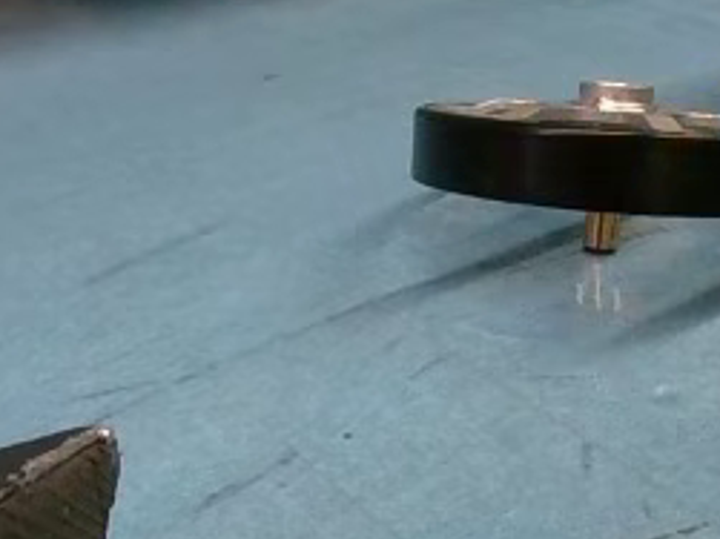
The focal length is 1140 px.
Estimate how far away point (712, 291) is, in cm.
22.9
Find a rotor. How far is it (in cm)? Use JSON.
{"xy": [615, 153], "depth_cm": 20.5}
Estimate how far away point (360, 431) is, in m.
0.194
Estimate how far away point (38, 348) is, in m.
0.225
